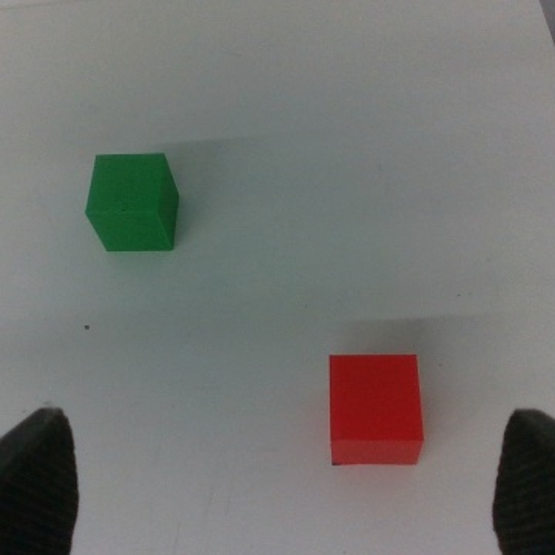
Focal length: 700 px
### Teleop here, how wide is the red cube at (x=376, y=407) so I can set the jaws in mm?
~48 millimeters.

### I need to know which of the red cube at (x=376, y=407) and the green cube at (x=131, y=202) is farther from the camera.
The green cube.

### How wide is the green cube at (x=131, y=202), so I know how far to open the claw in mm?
~64 millimeters.

